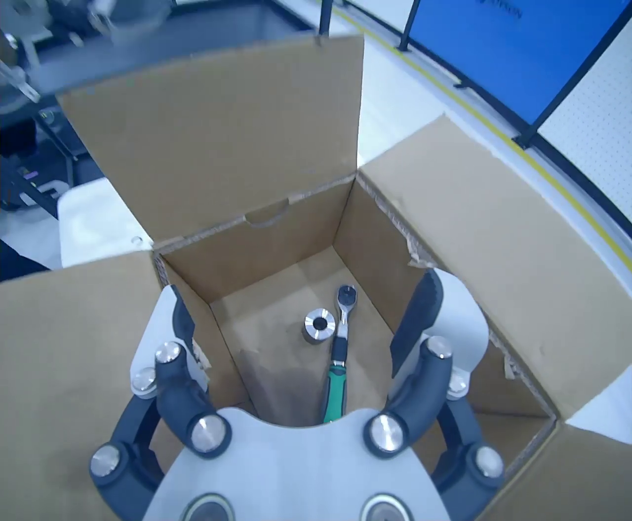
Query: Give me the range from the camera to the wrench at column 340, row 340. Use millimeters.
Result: 317 millimeters.
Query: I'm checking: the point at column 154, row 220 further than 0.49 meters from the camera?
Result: No.
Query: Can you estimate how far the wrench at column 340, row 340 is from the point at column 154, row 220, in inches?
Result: 9.9 inches.
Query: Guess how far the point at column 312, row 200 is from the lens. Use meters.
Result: 0.258 meters.
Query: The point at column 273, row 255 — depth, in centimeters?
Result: 31.9 centimeters.
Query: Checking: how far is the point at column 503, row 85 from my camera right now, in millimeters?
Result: 1653 millimeters.
